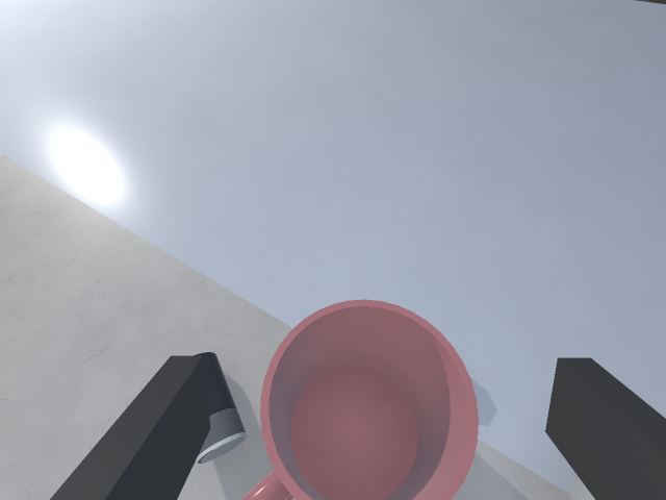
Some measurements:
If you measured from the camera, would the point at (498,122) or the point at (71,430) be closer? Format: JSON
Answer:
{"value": "point at (71,430)"}
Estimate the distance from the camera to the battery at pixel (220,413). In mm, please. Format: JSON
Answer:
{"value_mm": 188}
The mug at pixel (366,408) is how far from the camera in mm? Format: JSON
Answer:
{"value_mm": 208}
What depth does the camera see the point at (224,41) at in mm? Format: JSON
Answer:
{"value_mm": 425}
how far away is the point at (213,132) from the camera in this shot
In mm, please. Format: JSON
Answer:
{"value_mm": 339}
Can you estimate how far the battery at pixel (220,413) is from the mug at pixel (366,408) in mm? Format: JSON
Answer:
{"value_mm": 81}
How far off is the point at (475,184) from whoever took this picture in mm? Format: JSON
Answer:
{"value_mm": 307}
